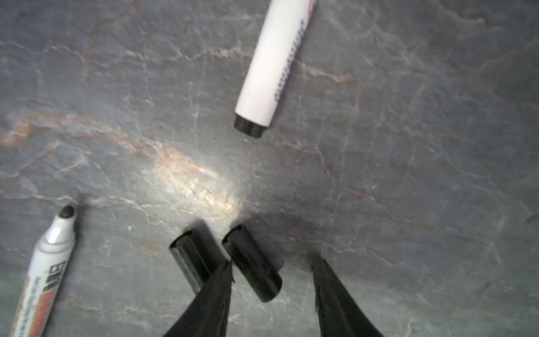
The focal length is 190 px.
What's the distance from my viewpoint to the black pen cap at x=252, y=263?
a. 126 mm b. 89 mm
b
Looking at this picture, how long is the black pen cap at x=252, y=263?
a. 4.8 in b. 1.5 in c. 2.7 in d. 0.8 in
b
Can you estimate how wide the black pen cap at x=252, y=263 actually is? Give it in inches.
0.6 in
